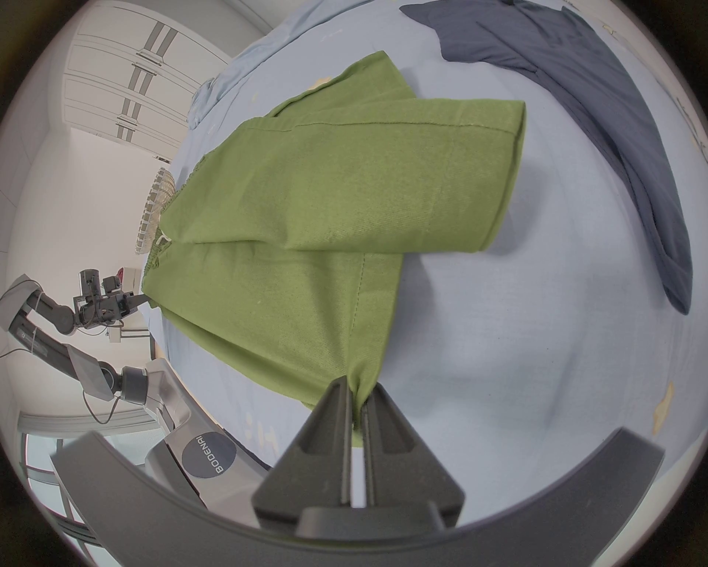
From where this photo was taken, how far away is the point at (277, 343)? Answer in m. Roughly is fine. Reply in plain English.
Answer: The distance from the camera to the point at (277, 343) is 0.12 m.
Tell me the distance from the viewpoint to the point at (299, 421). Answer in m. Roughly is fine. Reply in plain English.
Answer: The point at (299, 421) sits 0.12 m from the camera.
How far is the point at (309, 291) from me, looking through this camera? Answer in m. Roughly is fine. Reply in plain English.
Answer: The picture puts the point at (309, 291) at a depth of 0.11 m.
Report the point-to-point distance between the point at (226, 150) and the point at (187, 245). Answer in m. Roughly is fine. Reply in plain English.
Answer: The vector from the point at (226, 150) to the point at (187, 245) has a length of 0.14 m.
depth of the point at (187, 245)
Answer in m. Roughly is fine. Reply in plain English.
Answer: Looking through the camera, the point at (187, 245) is about 0.21 m away.
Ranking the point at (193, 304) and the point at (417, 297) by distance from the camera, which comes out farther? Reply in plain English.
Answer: Looking at the point at (193, 304) and the point at (417, 297), the one further back is the point at (193, 304).
